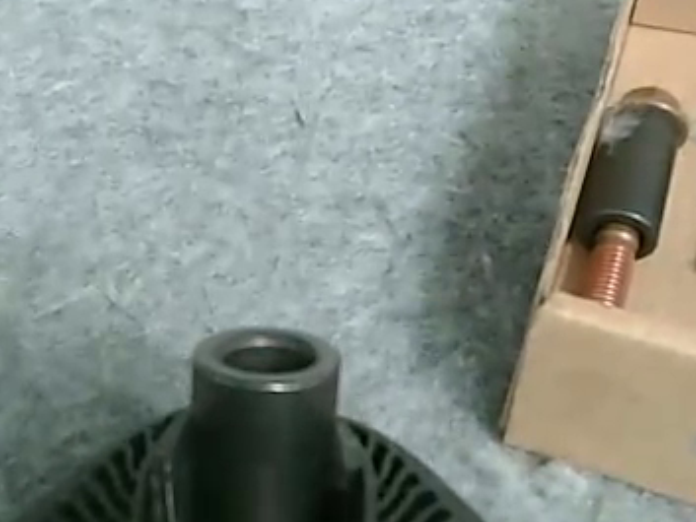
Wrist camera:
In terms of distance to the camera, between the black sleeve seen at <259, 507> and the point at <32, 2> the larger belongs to the point at <32, 2>.
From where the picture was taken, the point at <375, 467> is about 11.9cm away.
